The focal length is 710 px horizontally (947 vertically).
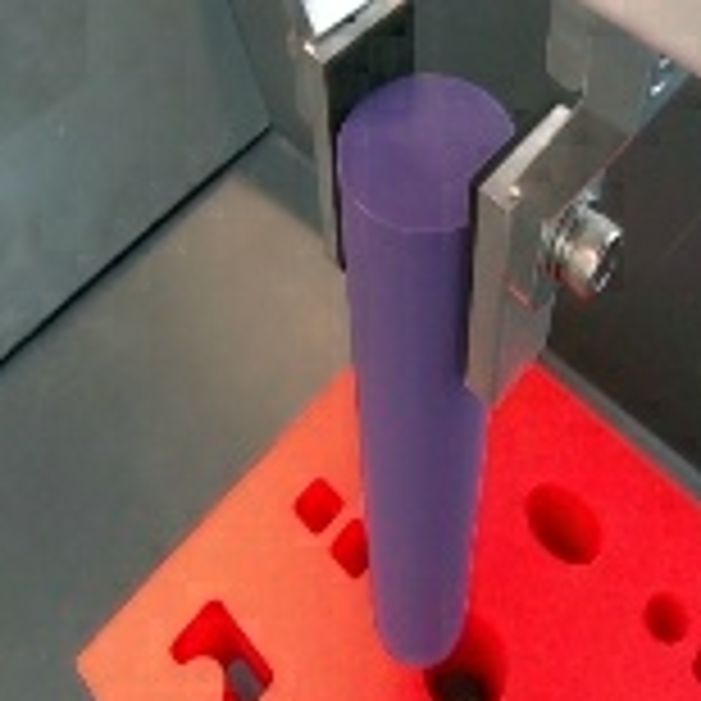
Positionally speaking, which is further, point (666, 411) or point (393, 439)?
point (666, 411)

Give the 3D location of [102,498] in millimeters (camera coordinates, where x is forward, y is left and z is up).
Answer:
(397, 137, -62)

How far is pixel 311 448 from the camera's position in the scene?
1.117ft

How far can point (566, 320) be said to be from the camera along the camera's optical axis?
406 mm

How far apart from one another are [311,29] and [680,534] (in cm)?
25.5

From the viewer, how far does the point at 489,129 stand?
12.6 centimetres

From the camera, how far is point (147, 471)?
40.3cm

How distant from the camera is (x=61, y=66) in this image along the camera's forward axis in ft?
1.58

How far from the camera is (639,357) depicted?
376 mm

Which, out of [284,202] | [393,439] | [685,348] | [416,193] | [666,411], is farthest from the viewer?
[284,202]

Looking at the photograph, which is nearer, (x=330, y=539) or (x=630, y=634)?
(x=630, y=634)

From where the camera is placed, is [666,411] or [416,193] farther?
[666,411]

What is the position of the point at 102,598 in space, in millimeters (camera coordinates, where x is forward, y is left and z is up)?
(366, 128, -96)

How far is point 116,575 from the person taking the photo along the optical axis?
14.67 inches

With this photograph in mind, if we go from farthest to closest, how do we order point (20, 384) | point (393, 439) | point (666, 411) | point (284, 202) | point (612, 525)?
point (284, 202) → point (20, 384) → point (666, 411) → point (612, 525) → point (393, 439)

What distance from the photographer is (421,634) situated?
0.684 ft

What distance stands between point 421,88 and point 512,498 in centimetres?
21.4

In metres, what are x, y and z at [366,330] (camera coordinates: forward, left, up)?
(0.137, -0.003, 0.003)

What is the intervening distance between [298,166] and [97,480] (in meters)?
0.22

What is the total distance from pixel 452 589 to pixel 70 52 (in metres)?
0.41

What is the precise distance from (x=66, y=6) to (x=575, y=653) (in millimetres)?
430

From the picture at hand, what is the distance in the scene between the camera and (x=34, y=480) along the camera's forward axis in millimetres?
406

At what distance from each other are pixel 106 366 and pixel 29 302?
0.205 ft
